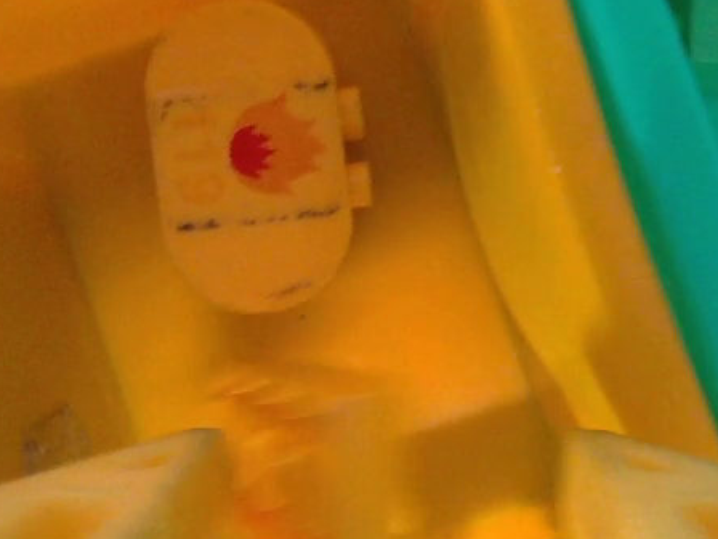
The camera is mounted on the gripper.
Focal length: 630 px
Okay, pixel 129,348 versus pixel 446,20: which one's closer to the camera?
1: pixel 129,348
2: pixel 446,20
2
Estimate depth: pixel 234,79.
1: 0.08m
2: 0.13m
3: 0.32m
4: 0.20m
2
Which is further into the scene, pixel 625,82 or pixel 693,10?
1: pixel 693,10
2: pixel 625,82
1
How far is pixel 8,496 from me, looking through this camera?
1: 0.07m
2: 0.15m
1
